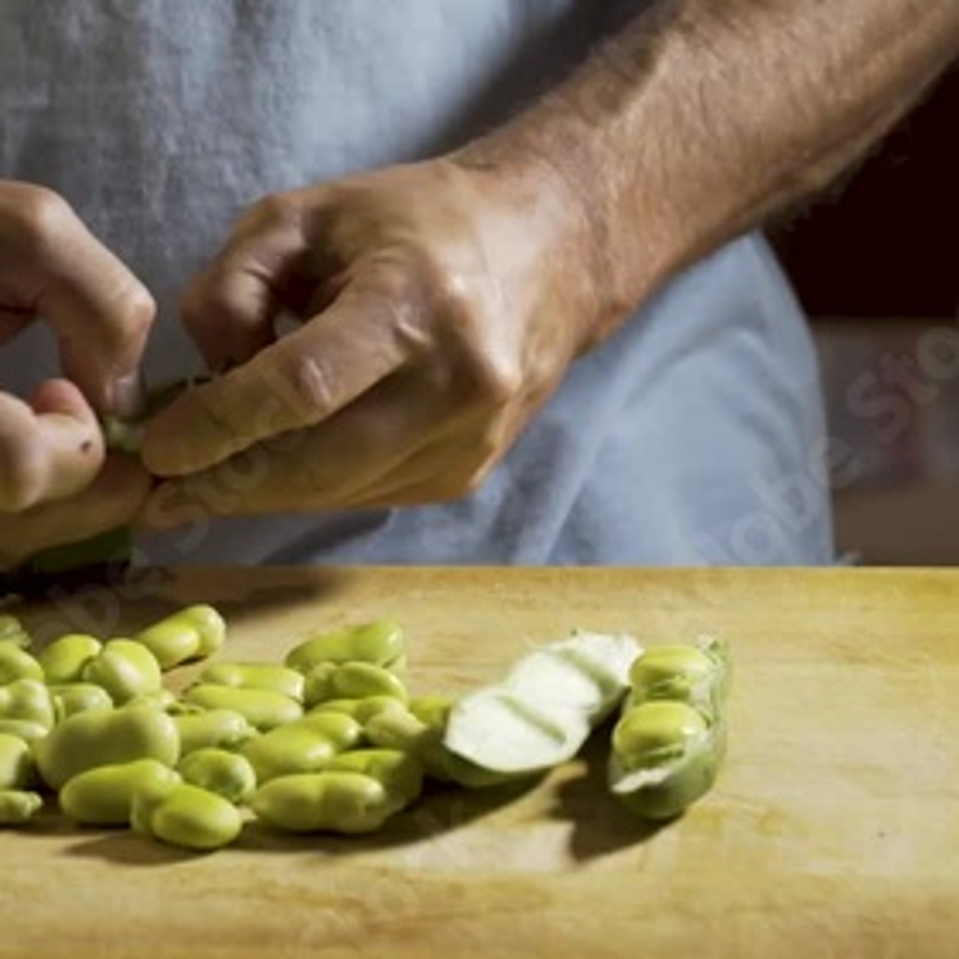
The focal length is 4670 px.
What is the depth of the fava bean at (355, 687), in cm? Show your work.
Edge pixels: (304, 693), (404, 685)
Real size ≈ 2.1 cm
Size in pixels = √((404 - 304)² + (693 - 685)²) = 100 px
Depth = focal length · real size / size in pixels = 4670 · 2.1 / 100 = 98.1 cm
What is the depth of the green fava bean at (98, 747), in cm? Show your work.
Edge pixels: (35, 760), (178, 728)
Real size ≈ 2.9 cm
Size in pixels = √((178 - 35)² + (760 - 728)²) = 147 px
Depth = focal length · real size / size in pixels = 4670 · 2.9 / 147 = 92.1 cm
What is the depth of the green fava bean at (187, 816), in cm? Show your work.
Edge pixels: (133, 800), (240, 833)
Real size ≈ 2.2 cm
Size in pixels = √((240 - 133)² + (833 - 800)²) = 112 px
Depth = focal length · real size / size in pixels = 4670 · 2.2 / 112 = 91.7 cm
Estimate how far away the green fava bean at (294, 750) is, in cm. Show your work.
Edge pixels: (253, 767), (358, 722)
Real size ≈ 2.3 cm
Size in pixels = √((358 - 253)² + (767 - 722)²) = 114 px
Depth = focal length · real size / size in pixels = 4670 · 2.3 / 114 = 94.2 cm
